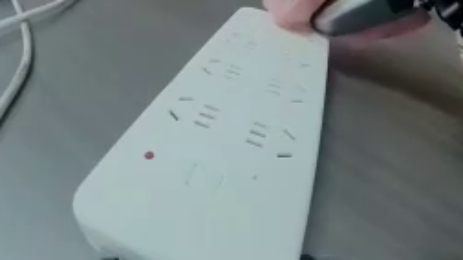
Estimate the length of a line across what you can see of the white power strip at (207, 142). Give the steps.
True size: about 8.6 cm
Edges: (144, 111), (311, 195)
Apparent size = sqrt((311 - 144)^2 + (195 - 111)^2) = 187 px
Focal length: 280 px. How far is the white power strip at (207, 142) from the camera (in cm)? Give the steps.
Depth = focal length * true size / apparent size = 280 * 8.6 / 187 = 12.9 cm
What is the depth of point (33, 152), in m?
0.142
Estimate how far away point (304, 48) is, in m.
0.193
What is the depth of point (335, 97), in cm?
20.3
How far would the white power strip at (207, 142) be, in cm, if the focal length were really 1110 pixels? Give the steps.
Depth = focal length * true size / apparent size = 1110 * 8.6 / 187 = 51.0 cm
